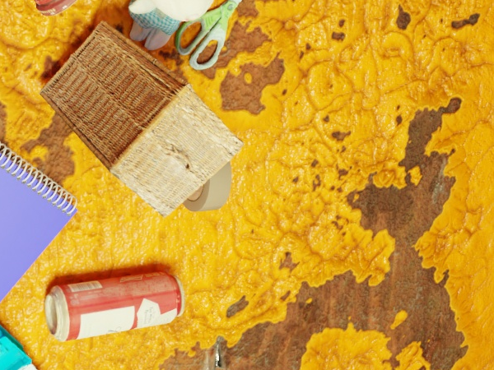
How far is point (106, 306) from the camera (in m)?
0.910
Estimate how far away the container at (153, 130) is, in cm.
80.6
